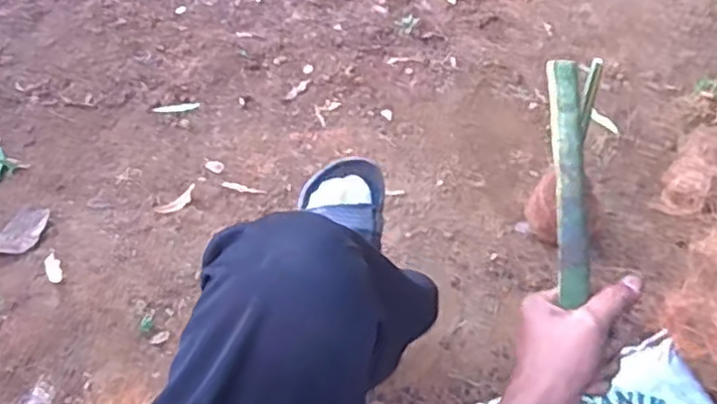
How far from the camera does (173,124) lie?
1197 mm

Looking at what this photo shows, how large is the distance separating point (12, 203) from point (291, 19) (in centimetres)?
72.6

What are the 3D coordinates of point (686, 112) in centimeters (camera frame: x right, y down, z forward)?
(54.4, -15.6, 122.2)

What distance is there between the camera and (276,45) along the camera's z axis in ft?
4.544

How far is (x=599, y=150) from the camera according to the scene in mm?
1170

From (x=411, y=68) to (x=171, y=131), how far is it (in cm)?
49.0

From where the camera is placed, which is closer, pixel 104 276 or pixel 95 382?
pixel 95 382

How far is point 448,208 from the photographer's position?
1075 millimetres

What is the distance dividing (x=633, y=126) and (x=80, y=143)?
96.8 centimetres

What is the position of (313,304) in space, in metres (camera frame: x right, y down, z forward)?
(-0.026, 0.055, 0.364)

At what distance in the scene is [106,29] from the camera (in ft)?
4.483

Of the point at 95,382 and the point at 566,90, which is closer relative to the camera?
the point at 566,90

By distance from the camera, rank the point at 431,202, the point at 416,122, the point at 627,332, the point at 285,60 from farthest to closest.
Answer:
the point at 285,60, the point at 416,122, the point at 431,202, the point at 627,332

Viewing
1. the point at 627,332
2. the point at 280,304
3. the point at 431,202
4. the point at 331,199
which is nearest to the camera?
the point at 280,304

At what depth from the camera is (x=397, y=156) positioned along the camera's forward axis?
1.153m

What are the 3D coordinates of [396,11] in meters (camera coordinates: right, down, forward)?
(0.078, -0.425, 1.478)

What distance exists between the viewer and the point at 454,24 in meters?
1.442

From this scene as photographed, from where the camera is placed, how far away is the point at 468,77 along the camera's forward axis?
1.312 metres

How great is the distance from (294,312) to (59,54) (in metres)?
1.180

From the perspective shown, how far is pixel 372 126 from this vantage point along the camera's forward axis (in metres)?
1.211

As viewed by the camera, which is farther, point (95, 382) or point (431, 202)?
point (431, 202)

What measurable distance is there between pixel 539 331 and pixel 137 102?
95.8cm

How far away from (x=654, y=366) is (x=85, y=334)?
27.87 inches
